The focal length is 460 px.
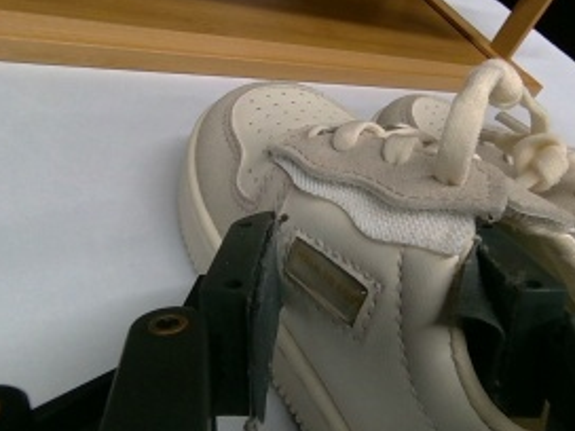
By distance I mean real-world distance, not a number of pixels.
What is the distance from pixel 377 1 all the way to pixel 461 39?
0.247ft

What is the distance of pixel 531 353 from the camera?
7.0 centimetres

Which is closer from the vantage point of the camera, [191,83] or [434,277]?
[434,277]

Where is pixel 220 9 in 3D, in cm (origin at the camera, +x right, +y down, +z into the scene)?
(-3.6, -11.2, 25.6)

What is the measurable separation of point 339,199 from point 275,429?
0.05m

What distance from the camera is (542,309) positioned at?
6.8 centimetres

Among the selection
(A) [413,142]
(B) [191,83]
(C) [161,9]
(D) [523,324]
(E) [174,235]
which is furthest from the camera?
(C) [161,9]

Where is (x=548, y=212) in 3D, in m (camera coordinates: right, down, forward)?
(0.054, -0.001, 0.091)

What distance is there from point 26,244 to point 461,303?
11.6 cm

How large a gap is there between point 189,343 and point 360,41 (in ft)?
0.87

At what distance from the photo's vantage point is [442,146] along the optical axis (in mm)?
88

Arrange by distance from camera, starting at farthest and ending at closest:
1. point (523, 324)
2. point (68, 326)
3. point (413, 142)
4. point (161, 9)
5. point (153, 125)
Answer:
point (161, 9)
point (153, 125)
point (68, 326)
point (413, 142)
point (523, 324)

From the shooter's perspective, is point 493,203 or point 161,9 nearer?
point 493,203

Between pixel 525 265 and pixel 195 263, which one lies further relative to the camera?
pixel 195 263

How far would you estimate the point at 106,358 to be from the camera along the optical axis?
0.12m

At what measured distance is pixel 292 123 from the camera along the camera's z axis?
0.14 m

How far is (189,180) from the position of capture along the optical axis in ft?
0.44

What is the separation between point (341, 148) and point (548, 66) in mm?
406

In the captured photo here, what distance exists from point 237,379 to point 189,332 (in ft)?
0.04

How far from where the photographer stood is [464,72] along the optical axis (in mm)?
301

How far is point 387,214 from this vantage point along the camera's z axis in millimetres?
86

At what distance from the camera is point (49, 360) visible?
0.369 ft

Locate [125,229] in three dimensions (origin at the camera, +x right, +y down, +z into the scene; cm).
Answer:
(-4.9, 0.4, 14.5)
